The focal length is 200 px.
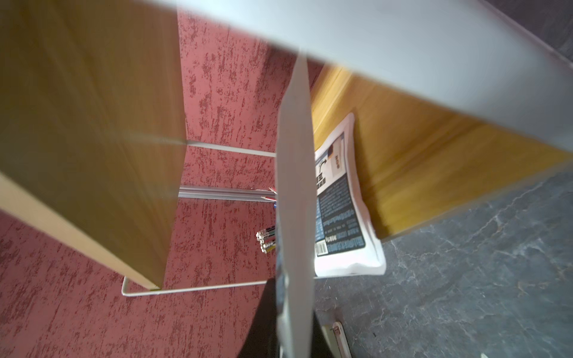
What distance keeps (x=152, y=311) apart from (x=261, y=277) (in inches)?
13.17

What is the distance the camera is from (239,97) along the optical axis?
19.82 inches

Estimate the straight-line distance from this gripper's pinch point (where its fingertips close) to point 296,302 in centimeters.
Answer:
2.7

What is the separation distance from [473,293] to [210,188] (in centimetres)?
77.5

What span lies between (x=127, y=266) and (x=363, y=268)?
15.6cm

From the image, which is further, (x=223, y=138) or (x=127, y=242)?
(x=223, y=138)

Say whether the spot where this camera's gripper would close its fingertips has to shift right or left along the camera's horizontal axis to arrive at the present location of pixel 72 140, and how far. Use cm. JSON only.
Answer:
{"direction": "left", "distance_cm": 7.0}

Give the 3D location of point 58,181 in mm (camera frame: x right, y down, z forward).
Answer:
(-69, 2, 62)

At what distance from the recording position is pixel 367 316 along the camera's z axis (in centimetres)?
35.9

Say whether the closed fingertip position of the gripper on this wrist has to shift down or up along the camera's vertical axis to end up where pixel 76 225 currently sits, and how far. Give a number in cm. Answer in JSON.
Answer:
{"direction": "up", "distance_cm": 3.4}

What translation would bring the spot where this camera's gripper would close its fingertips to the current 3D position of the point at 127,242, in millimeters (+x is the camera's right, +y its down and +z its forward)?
(-93, -13, 24)

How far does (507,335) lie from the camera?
19.3 centimetres

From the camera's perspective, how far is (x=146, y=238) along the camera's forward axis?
156 millimetres

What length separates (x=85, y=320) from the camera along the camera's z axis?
0.527 meters

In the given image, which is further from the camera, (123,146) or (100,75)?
(123,146)

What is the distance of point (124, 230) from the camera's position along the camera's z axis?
0.372ft

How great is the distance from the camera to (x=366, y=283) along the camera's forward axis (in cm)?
36.7

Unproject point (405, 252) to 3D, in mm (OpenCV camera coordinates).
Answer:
(184, 109, 301)

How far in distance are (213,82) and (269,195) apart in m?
0.517

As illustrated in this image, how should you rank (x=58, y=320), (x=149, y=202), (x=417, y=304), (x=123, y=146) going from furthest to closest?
(x=58, y=320), (x=417, y=304), (x=149, y=202), (x=123, y=146)

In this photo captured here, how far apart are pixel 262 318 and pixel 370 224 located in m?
0.102

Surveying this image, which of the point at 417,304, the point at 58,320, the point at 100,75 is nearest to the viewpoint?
the point at 100,75

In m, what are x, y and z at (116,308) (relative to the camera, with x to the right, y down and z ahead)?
(-0.463, 0.346, 0.557)

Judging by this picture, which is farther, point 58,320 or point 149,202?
point 58,320

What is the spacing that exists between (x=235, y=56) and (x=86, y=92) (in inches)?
16.18

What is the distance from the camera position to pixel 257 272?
0.727 metres

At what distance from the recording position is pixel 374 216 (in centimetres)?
15.2
